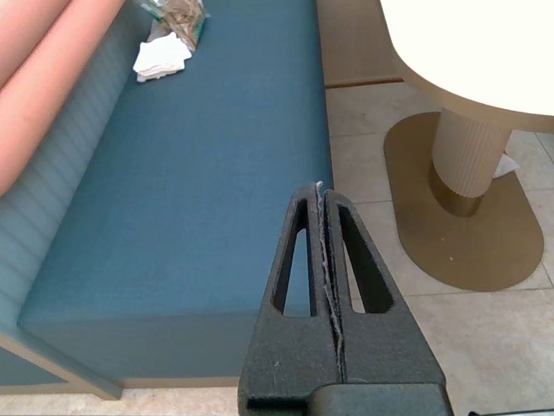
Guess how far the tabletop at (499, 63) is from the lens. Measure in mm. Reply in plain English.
Along the camera's viewing axis, the tabletop at (499, 63) is 390 mm out.
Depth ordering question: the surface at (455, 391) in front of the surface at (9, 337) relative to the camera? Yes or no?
No
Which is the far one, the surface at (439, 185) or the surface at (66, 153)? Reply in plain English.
Depth comparison of the surface at (439, 185) and the surface at (66, 153): the farther is the surface at (439, 185).
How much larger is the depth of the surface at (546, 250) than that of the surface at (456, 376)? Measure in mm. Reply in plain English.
How much farther the surface at (546, 250) is than the surface at (456, 376) from the camera: 172 mm.
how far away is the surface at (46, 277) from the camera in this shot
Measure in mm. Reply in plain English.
Measured from the camera, the surface at (46, 277) is 659 mm away.
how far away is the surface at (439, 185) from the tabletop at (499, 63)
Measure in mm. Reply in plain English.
Between the tabletop at (499, 63) and the surface at (439, 185), the distance is 817 mm.
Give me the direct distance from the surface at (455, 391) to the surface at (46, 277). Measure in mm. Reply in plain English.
The estimated distance from the surface at (46, 277) to the surface at (455, 391) is 875 mm.
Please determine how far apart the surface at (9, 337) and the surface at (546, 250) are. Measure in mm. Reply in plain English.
Straight-line distance, the surface at (9, 337) to the surface at (546, 250): 1254 mm.
